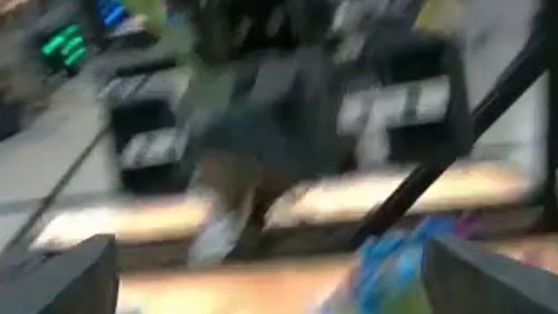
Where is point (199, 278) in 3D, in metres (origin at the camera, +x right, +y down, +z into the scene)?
(-0.107, 0.161, 0.710)

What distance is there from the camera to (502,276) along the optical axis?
86 millimetres

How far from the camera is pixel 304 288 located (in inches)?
25.99

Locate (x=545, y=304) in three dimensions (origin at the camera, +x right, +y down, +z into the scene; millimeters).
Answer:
(36, 20, 76)

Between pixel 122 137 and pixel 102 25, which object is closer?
pixel 122 137

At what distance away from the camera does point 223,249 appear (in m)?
0.727

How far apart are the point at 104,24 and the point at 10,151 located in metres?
2.965

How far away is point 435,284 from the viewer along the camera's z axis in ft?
0.341

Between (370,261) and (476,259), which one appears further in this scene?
(370,261)

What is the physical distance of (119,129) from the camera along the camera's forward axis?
0.297 m

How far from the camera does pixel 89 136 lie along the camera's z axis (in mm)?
3753

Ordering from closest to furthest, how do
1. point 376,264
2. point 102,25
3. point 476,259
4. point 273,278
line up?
1. point 476,259
2. point 376,264
3. point 273,278
4. point 102,25

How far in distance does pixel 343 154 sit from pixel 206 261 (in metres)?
0.499

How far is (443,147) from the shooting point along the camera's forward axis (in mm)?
250

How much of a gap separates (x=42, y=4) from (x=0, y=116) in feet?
4.363

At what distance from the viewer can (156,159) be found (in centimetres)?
29.6

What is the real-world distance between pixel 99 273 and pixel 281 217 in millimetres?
686

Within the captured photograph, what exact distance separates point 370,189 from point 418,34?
56.4 cm

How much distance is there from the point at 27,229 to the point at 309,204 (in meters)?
2.394

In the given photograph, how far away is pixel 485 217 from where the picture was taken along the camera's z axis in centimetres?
69.6

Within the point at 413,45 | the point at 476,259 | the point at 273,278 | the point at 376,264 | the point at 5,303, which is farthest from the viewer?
the point at 273,278

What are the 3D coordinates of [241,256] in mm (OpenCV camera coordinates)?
(-52, 133, 720)

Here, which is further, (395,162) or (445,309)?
(395,162)
